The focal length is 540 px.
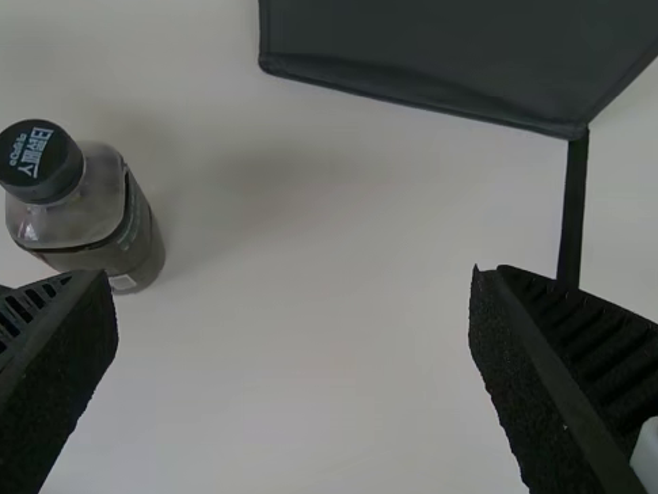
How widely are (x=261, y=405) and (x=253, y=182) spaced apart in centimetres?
17.6

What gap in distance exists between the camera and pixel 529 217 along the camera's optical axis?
0.448 m

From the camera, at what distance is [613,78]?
15.83 inches

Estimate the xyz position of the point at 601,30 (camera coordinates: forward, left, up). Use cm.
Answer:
(35.9, -18.6, 14.7)

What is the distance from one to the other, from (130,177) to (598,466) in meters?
0.308

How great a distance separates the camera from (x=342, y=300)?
0.411 meters

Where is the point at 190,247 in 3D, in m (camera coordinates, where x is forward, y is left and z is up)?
(0.417, 0.108, -0.001)

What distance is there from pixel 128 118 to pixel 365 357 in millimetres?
280

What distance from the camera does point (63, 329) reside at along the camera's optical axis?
0.305 ft

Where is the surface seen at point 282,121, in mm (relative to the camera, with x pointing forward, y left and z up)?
(461, 40, 108)

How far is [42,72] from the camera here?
460mm

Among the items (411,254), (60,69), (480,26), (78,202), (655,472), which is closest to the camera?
(655,472)

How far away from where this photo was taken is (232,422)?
0.375 m

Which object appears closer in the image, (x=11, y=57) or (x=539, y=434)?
(x=539, y=434)

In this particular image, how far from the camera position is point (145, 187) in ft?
1.410

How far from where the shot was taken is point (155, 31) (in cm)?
48.3

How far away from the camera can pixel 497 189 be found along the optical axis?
0.454 meters

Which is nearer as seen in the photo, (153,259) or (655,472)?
(655,472)

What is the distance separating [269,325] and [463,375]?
0.150 metres

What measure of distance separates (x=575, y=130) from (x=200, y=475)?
0.416m

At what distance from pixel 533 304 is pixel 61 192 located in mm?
243

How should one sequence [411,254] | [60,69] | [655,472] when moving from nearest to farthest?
1. [655,472]
2. [411,254]
3. [60,69]

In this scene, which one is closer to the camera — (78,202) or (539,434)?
(539,434)
